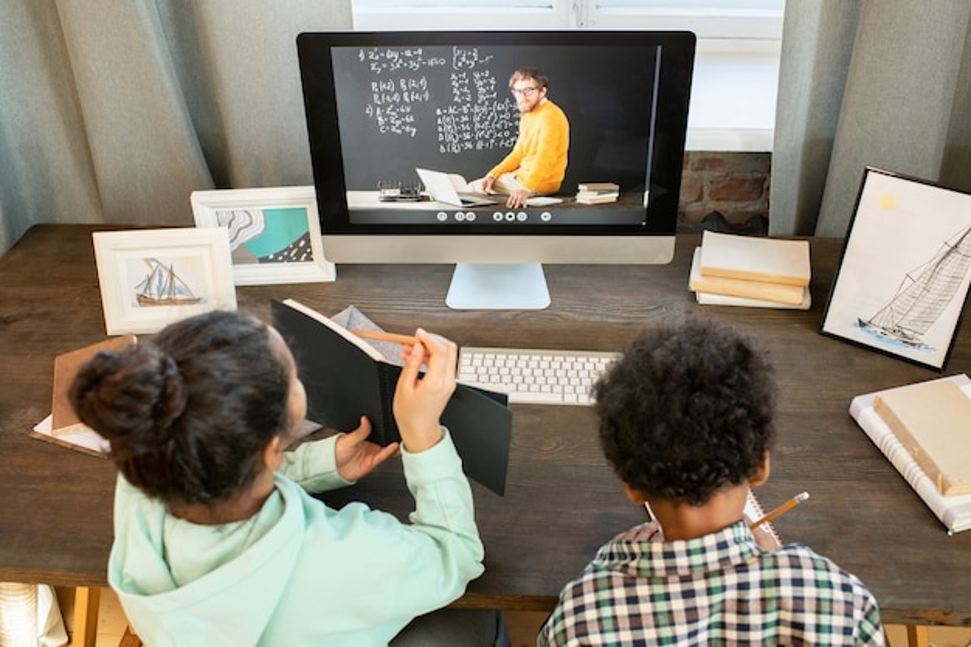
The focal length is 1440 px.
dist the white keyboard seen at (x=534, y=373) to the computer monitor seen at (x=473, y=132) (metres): 0.40
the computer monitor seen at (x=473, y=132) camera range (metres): 2.31
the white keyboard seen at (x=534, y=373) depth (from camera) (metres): 2.32
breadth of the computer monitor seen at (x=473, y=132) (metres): 0.60
